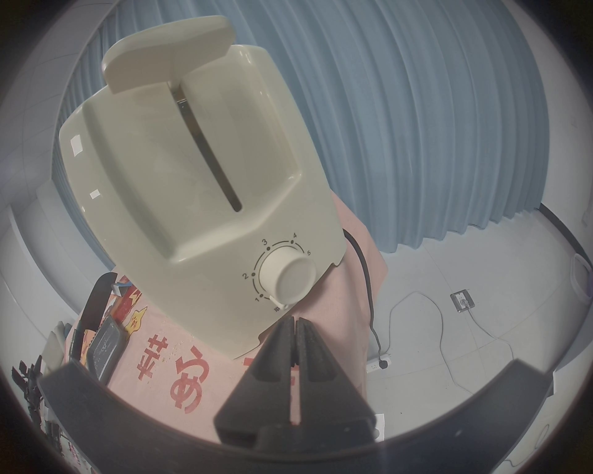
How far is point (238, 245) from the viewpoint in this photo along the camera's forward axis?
0.071 meters

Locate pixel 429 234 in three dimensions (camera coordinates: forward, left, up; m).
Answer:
(0.907, -0.916, 0.019)

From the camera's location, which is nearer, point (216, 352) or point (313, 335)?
point (313, 335)

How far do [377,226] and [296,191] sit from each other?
1.002 metres

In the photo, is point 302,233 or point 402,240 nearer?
point 302,233

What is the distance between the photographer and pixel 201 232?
0.064 meters

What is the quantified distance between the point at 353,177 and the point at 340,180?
6.6cm

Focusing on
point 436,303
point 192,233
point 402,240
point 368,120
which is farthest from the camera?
point 402,240

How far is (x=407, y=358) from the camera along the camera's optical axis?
53.3cm

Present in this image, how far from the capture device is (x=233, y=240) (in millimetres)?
70

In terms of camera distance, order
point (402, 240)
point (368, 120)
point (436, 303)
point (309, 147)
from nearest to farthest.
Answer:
point (309, 147) < point (368, 120) < point (436, 303) < point (402, 240)

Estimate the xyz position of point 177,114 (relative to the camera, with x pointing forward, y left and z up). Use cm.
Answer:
(4.6, 4.9, 5.0)

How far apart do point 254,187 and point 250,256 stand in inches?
1.33

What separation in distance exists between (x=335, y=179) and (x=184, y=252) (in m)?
0.819

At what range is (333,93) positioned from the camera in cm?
52.3

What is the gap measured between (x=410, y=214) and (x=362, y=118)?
2.075 feet

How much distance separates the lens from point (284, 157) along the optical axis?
7.9 centimetres

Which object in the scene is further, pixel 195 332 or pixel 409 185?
pixel 409 185

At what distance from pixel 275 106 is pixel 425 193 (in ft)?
3.306

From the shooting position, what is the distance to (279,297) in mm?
77

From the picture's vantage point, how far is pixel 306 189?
0.287ft

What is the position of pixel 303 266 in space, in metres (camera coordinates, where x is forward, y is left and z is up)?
(0.081, -0.004, -0.015)

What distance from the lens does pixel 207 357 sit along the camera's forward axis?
0.097m
